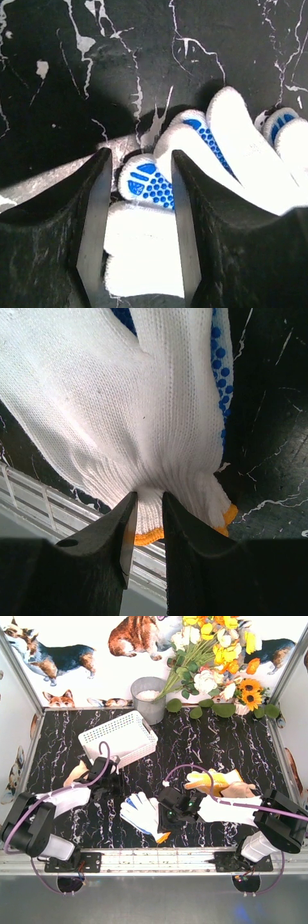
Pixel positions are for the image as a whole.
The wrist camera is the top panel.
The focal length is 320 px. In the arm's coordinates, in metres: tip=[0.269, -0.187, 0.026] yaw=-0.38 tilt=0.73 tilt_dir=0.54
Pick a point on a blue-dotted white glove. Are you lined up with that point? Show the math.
Blue-dotted white glove: pixel (246, 162)
Spot straight below the gripper: (126, 145)
Error right in the picture ≈ 0.064 m
Error up in the picture ≈ -0.015 m
Picture right, in the arm's axes = (cos(yaw), sin(yaw)) = (cos(-0.38), sin(-0.38)) = (0.929, -0.371)
Picture up, in the arm's axes = (-sin(yaw), cos(yaw)) = (0.371, 0.929)
Move = error right × picture right + error up × picture up = 0.064 × (0.929, -0.371) + (-0.015) × (0.371, 0.929) = (0.054, -0.038) m
New position = tip + move = (0.269, -0.187) + (0.054, -0.038) = (0.323, -0.225) m
Distance to move = √(0.054² + (-0.038)²) = 0.066 m
Lined up (within 0.02 m)? 0.066 ≥ 0.02, so no
